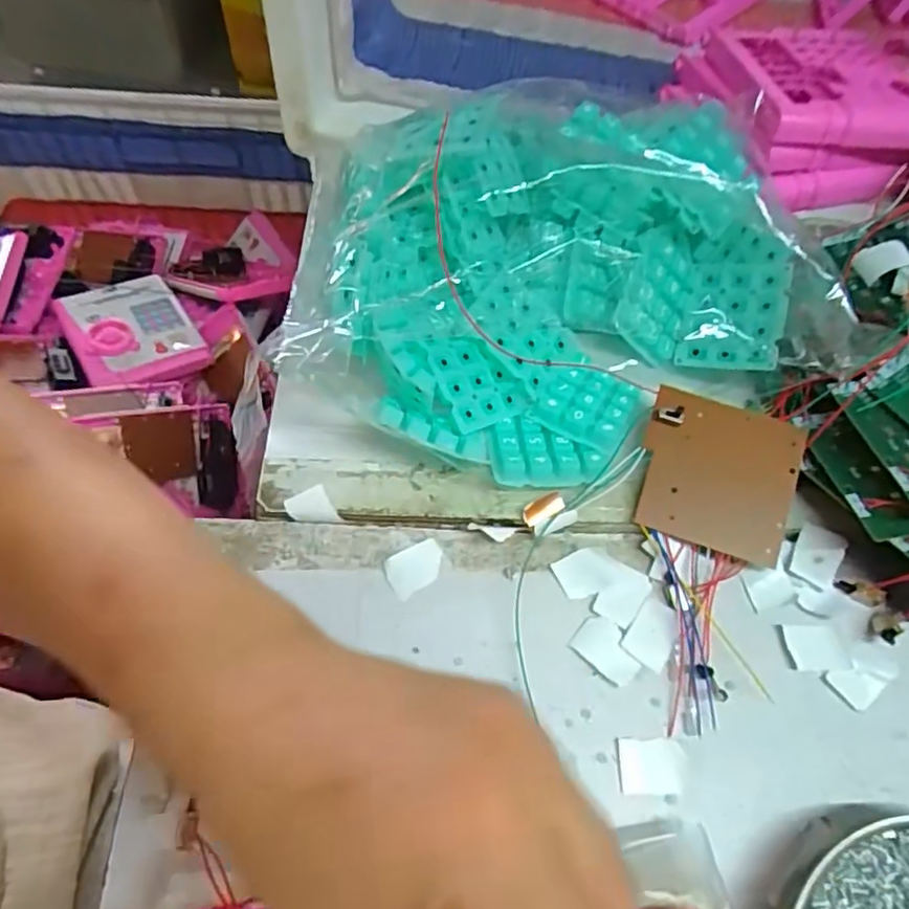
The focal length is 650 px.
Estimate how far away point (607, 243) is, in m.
0.297
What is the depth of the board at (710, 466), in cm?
31.9
